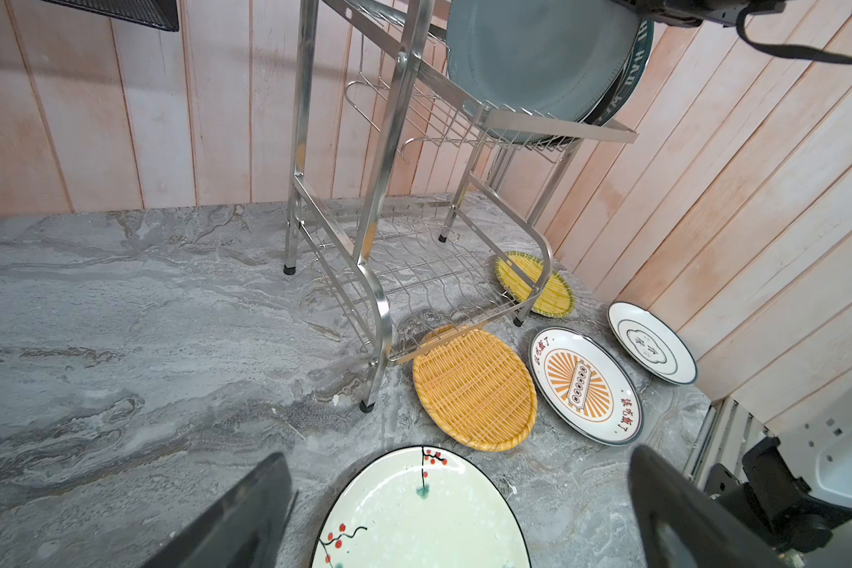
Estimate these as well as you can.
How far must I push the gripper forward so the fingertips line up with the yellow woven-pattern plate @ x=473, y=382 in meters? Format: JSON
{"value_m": 0.30}
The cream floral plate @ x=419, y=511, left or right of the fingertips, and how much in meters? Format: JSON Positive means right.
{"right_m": -0.04}
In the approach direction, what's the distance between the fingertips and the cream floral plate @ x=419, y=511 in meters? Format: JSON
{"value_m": 0.14}
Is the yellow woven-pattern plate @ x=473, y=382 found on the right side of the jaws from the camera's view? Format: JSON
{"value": true}
